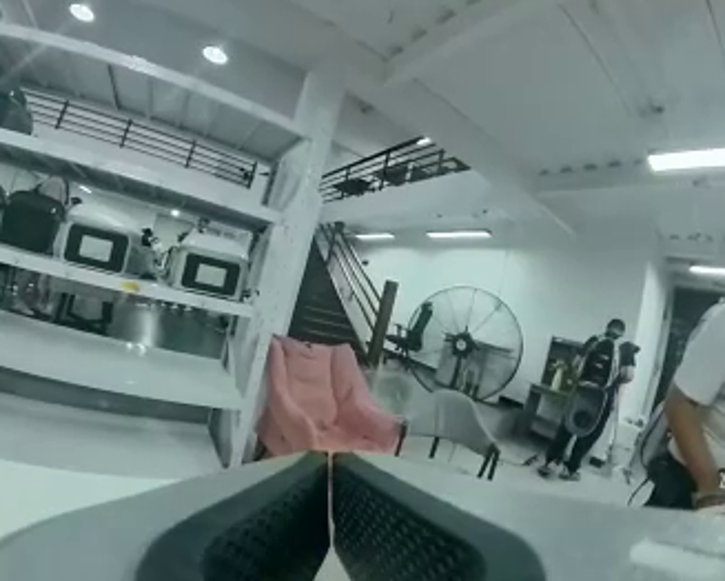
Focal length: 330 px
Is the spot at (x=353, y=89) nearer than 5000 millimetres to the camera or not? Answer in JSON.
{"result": true}
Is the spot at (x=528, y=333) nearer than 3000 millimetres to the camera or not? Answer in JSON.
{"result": false}
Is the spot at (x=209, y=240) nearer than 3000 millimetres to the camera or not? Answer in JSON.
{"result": true}
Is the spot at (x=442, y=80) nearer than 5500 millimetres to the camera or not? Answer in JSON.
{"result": true}
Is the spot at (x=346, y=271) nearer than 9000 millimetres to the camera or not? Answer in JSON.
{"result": true}
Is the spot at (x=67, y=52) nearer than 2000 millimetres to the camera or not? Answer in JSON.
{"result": true}
